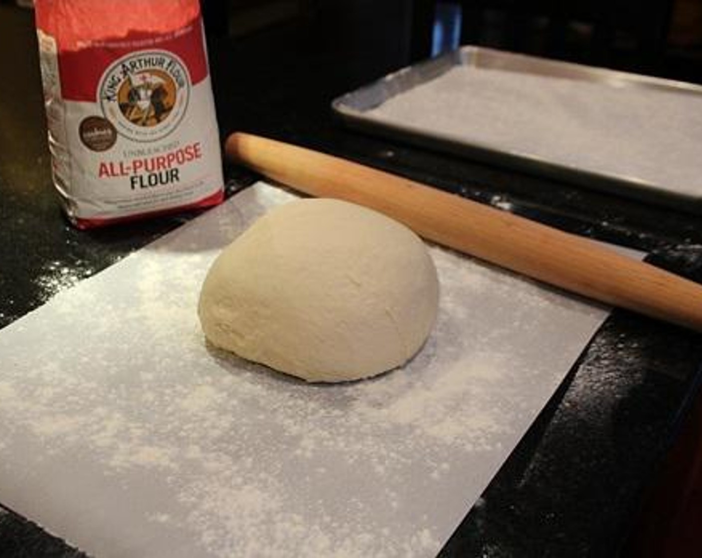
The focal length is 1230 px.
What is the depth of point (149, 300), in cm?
95.1
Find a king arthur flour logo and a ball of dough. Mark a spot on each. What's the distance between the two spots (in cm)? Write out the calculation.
King arthur flour logo: pixel (145, 94), depth ≈ 99.6 cm
Ball of dough: pixel (323, 291), depth ≈ 86.5 cm
Gap in the image plane ≈ 21.6 cm
Depth gap = 99.6 - 86.5 = 13.1 cm
Total distance = √(gap in the image plane² + depth gap²) = √(21.6² + 13.1²) = 25.3 cm
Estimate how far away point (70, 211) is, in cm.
104.0
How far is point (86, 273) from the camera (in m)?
0.987
